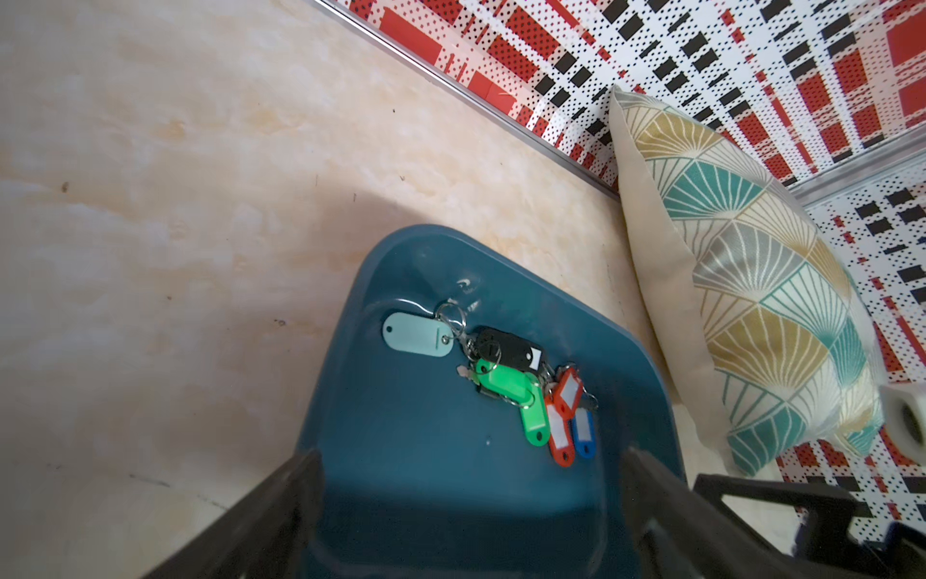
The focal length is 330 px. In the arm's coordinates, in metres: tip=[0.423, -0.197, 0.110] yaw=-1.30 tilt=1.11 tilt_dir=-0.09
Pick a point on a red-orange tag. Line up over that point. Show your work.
Red-orange tag: at (561, 439)
Going straight down, the gripper lands at: (353, 477)
Gap right in the image ≈ 0.150 m
Gap up in the image ≈ 0.026 m
Image right, in the arm's axes = (cos(yaw), sin(yaw)) = (cos(-1.30), sin(-1.30)) = (0.267, -0.964)
Image up, in the arm's axes = (-sin(yaw), cos(yaw)) = (0.964, 0.267)
Move = gap right × image right + gap up × image up = 0.150 × (0.267, -0.964) + 0.026 × (0.964, 0.267) = (0.065, -0.138) m
New position = tip + move = (0.423, -0.197) + (0.065, -0.138) = (0.488, -0.335) m
Length of the move = √(0.065² + (-0.138)²) = 0.153 m
Lined up before moving (within 0.02 m)? 0.153 ≥ 0.02, so no
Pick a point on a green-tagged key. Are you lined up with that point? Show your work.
Green-tagged key: at (535, 419)
Going straight down, the gripper lands at: (353, 477)
Gap right in the image ≈ 0.127 m
Gap up in the image ≈ 0.037 m
Image right, in the arm's axes = (cos(yaw), sin(yaw)) = (cos(-1.30), sin(-1.30)) = (0.267, -0.964)
Image up, in the arm's axes = (-sin(yaw), cos(yaw)) = (0.964, 0.267)
Move = gap right × image right + gap up × image up = 0.127 × (0.267, -0.964) + 0.037 × (0.964, 0.267) = (0.070, -0.113) m
New position = tip + move = (0.423, -0.197) + (0.070, -0.113) = (0.493, -0.310) m
Length of the move = √(0.070² + (-0.113)²) = 0.133 m
Lined up (within 0.02 m)? 0.133 ≥ 0.02, so no
